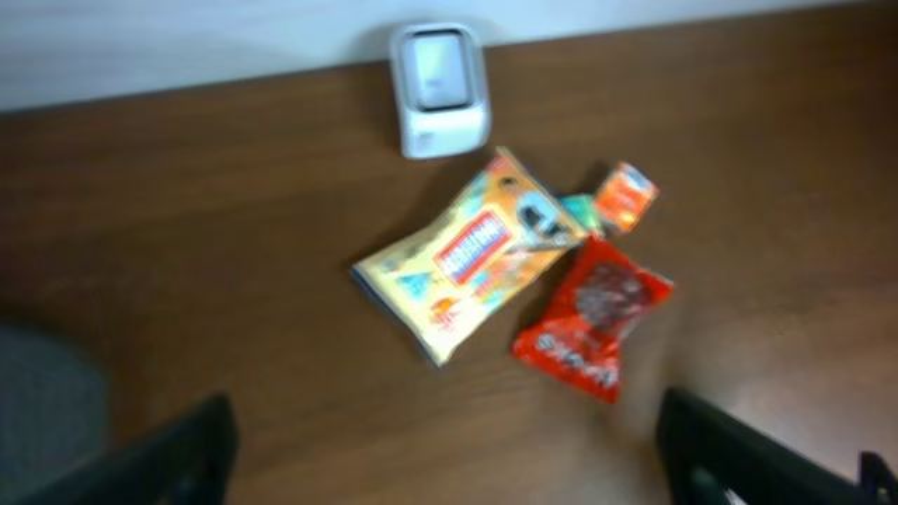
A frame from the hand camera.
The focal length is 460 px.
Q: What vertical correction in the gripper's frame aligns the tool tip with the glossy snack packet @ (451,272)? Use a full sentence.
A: The TCP, moving up or down in the end effector's frame to center on the glossy snack packet @ (451,272), needs to go 155 mm down.
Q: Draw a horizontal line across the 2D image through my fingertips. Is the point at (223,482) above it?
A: No.
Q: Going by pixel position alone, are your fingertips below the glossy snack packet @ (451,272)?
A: Yes.
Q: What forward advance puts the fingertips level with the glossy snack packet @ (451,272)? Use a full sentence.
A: The forward offset of the glossy snack packet @ (451,272) from the gripper's fingertips along the gripper's pointing direction is 348 mm.
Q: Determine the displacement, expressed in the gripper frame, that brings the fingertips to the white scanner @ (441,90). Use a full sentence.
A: To land the fingertips on the white scanner @ (441,90), translate the gripper 11 mm left, 15 mm up and 442 mm forward.
